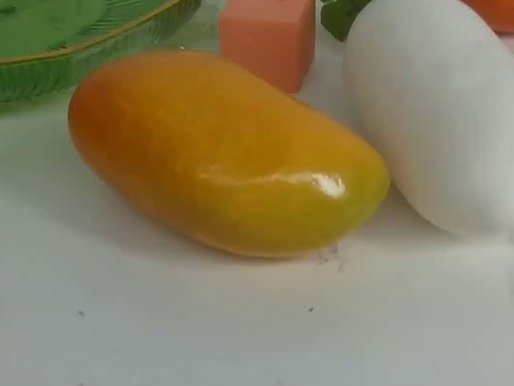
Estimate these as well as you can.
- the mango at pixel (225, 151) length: 11.2 cm.
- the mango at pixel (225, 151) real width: 6.0 cm.
